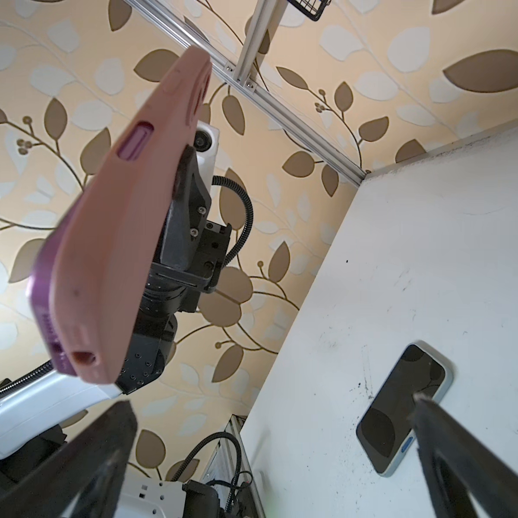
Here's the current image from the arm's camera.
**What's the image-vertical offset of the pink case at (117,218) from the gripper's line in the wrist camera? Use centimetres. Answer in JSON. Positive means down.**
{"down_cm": -6.1}

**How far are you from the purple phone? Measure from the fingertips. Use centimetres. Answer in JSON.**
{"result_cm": 7.7}

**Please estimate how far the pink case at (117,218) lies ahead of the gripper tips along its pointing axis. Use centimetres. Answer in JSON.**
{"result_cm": 1.1}

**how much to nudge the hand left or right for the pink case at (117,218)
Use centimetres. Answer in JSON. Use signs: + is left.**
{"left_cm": 4.2}

